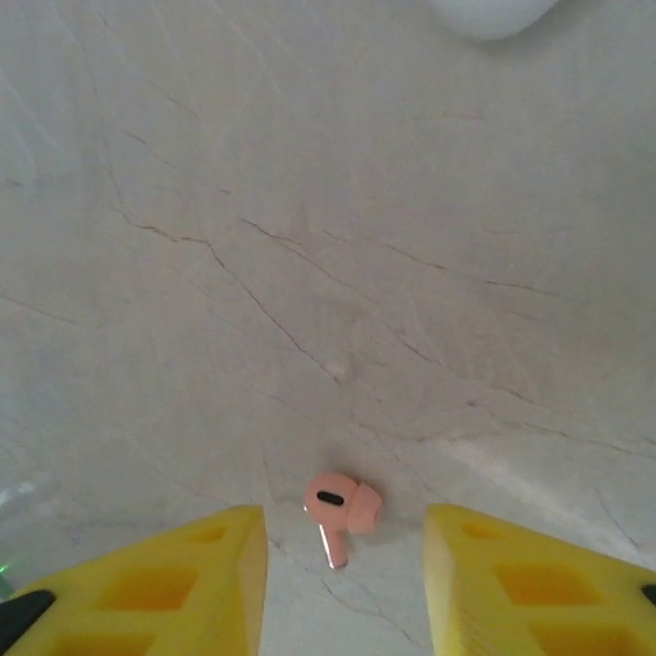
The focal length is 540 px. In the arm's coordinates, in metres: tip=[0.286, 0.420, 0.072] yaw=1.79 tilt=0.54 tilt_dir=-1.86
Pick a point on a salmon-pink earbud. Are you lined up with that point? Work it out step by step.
Salmon-pink earbud: at (342, 504)
Where the gripper would land: (440, 421)
Error right in the picture ≈ -0.025 m
Error up in the picture ≈ -0.025 m
Picture right, in the arm's axes = (cos(yaw), sin(yaw)) = (cos(1.79), sin(1.79)) = (-0.217, 0.976)
Picture up, in the arm's axes = (-sin(yaw), cos(yaw)) = (-0.976, -0.217)
Move = error right * picture right + error up * picture up = -0.025 * (-0.217, 0.976) + (-0.025) * (-0.976, -0.217) = (0.030, -0.019) m
New position = tip + move = (0.286, 0.420) + (0.030, -0.019) = (0.316, 0.401) m
Distance to move = sqrt(0.030^2 + (-0.019)^2) = 0.036 m
Lined up (within 0.02 m)? 0.036 >= 0.02, so no
